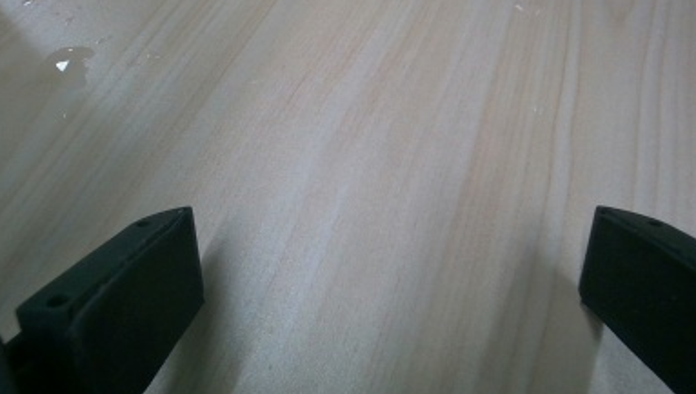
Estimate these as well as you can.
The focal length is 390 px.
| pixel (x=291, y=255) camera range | 10.1 cm. |
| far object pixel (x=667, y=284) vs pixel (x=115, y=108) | Pixel (x=115, y=108). |
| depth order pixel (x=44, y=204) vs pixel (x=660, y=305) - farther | Pixel (x=44, y=204). |
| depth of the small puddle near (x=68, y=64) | 13.0 cm. |
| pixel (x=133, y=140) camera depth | 11.7 cm. |
